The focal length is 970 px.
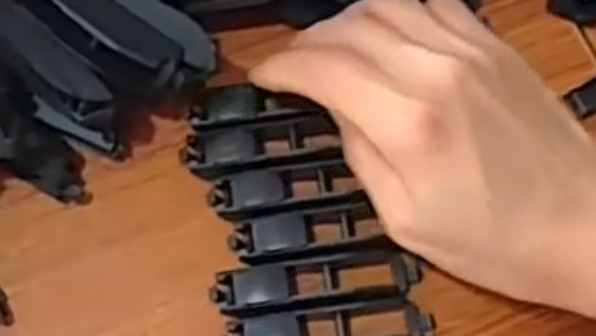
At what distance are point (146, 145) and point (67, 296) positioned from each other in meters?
0.068

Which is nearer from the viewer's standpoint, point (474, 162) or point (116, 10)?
point (474, 162)

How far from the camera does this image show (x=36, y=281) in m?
0.368

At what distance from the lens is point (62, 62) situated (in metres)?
0.341

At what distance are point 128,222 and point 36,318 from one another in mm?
51

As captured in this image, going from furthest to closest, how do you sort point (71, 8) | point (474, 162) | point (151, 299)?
point (151, 299) > point (71, 8) > point (474, 162)

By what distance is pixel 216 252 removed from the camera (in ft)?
1.231

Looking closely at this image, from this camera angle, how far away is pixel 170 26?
351 millimetres

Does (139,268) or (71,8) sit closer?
(71,8)

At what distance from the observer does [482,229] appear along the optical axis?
0.308m

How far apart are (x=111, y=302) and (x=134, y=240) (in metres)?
0.026

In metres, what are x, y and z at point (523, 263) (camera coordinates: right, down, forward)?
(0.069, 0.029, 0.308)

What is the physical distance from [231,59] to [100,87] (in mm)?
75

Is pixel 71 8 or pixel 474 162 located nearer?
pixel 474 162

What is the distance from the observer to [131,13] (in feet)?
1.138

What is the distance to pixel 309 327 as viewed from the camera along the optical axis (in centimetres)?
36.4

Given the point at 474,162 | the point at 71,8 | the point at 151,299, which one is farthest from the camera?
the point at 151,299

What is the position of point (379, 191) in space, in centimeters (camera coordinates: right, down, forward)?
(2.7, 0.8, 32.9)

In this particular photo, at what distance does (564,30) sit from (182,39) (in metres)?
0.163

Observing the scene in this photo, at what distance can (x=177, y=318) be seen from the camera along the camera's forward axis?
0.367m

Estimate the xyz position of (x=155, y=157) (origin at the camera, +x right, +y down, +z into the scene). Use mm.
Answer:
(-57, -4, 389)

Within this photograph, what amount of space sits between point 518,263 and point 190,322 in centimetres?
12.6

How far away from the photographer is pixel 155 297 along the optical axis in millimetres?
370
